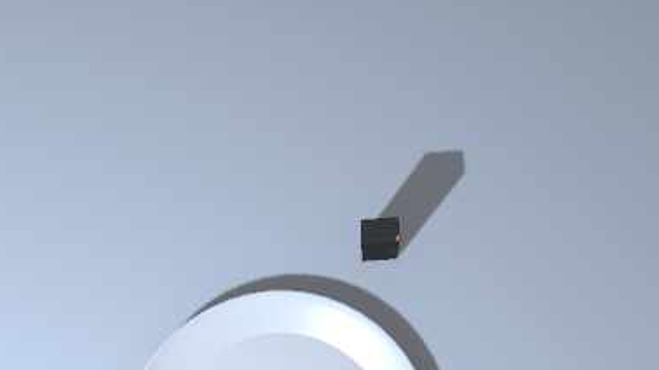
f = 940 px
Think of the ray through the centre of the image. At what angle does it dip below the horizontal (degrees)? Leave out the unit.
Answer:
75
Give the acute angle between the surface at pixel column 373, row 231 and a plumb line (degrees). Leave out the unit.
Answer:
89
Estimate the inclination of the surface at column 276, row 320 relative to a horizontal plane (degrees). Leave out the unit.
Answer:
24
